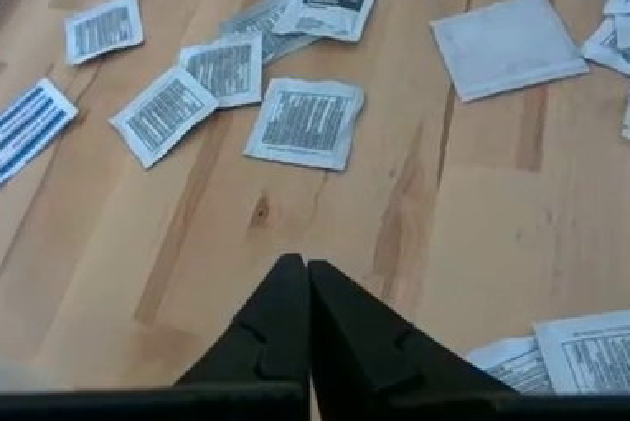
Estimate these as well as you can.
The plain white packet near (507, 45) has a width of 63 mm.
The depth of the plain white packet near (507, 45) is 284 mm.
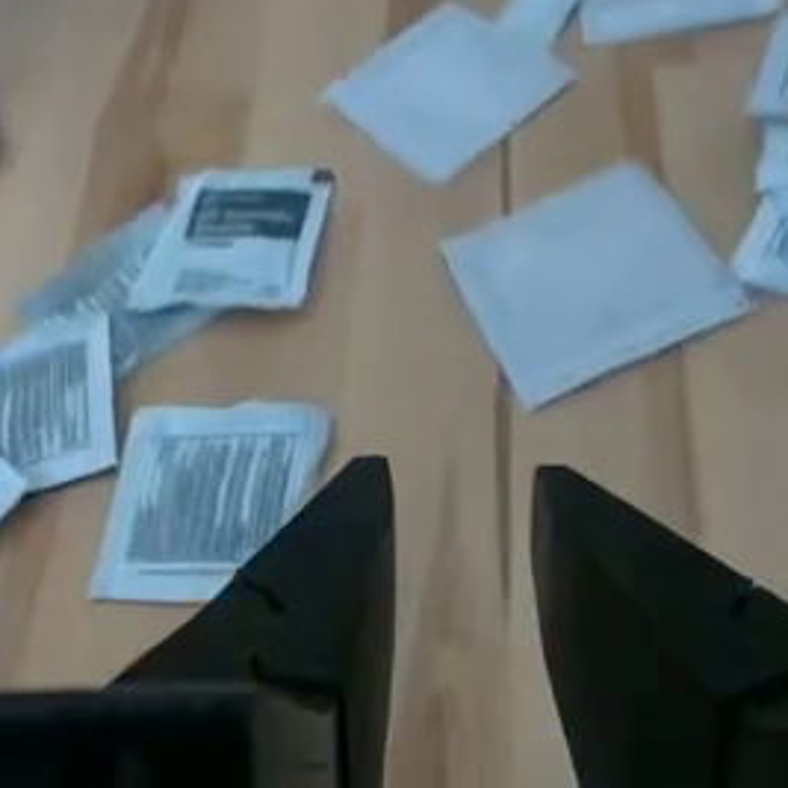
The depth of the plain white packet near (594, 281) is 254 mm.
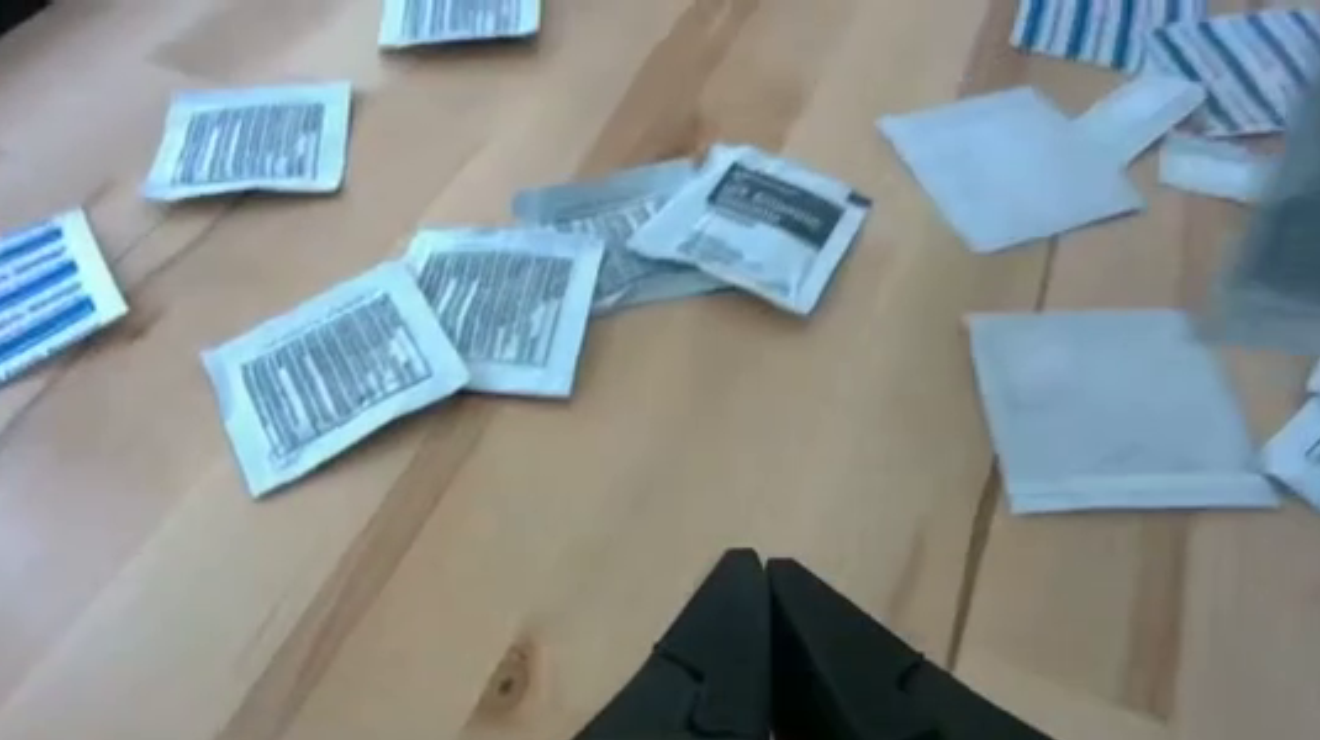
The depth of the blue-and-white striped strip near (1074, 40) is 281 mm.
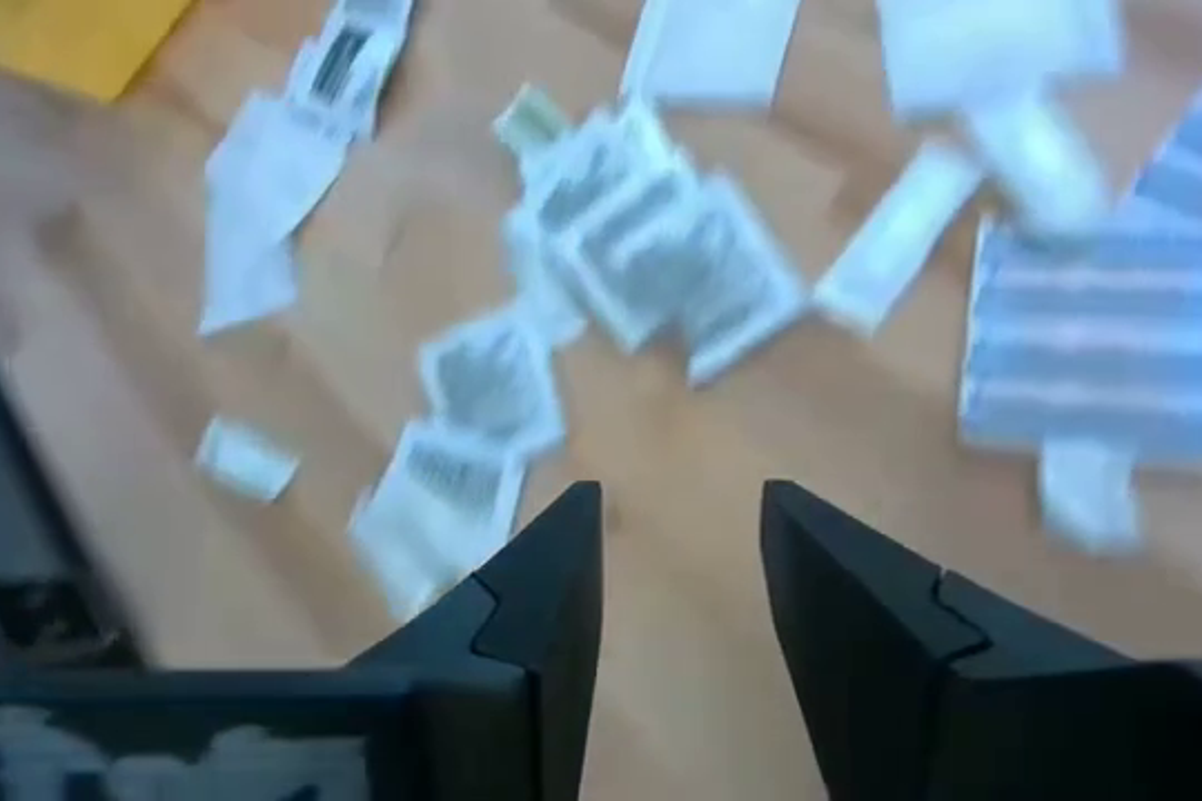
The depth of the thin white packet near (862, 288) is 221 mm.
